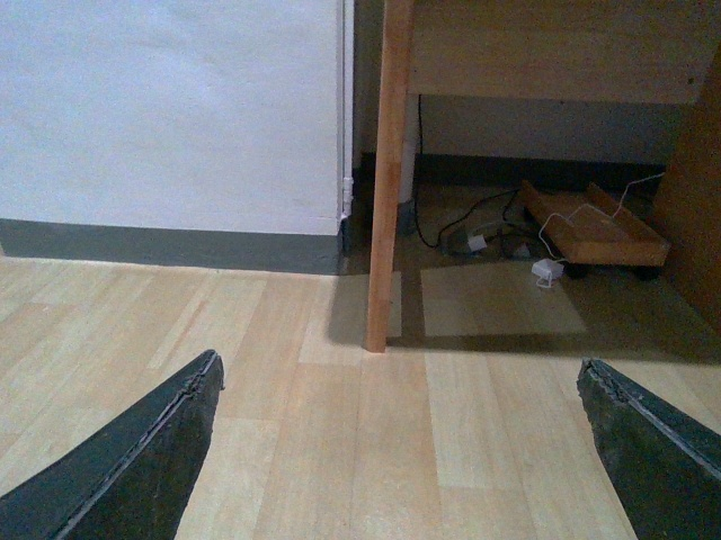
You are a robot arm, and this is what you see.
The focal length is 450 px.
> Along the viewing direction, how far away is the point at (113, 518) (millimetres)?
~65 mm.
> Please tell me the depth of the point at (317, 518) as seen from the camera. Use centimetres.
~60 cm.
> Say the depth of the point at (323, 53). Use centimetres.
~91 cm.
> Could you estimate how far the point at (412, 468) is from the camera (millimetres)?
~668 mm.
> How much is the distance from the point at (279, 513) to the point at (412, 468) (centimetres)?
~20 cm.
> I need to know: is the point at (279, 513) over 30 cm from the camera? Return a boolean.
True
